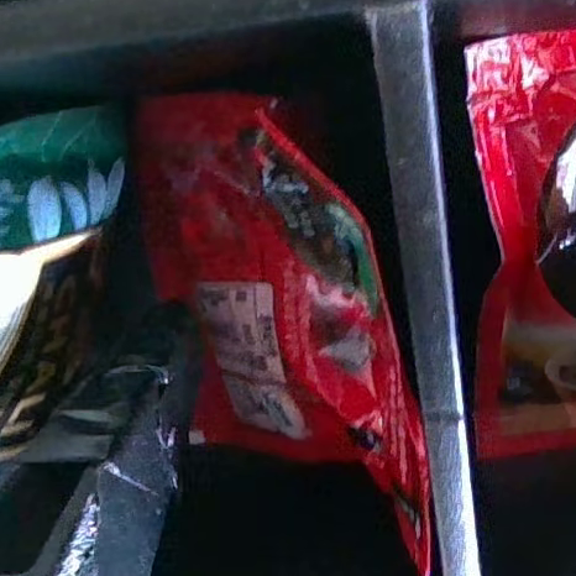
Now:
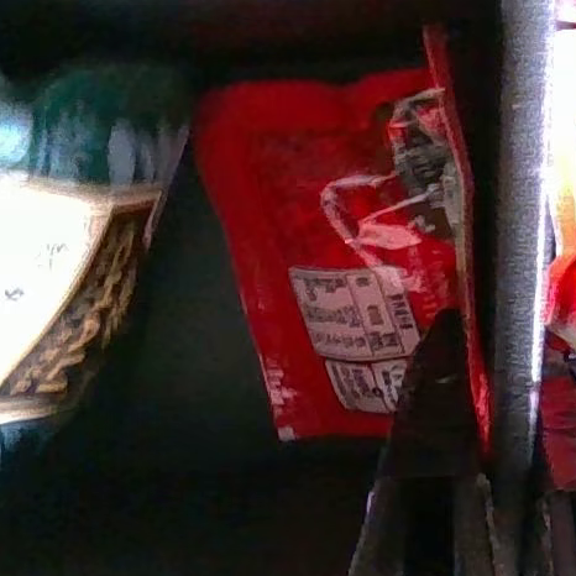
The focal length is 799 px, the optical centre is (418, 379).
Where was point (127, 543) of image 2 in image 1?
out of view
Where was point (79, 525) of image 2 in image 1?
out of view
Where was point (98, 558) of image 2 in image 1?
out of view
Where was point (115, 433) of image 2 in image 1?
out of view
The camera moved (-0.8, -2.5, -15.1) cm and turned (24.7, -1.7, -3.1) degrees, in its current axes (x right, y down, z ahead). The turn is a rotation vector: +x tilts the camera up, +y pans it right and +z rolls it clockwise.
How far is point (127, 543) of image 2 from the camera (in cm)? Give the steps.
Match in image 1: out of view, so can't triangulate
Estimated depth ≈ 17.0 cm
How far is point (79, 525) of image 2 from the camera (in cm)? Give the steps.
Match in image 1: out of view, so can't triangulate
Estimated depth ≈ 17.3 cm
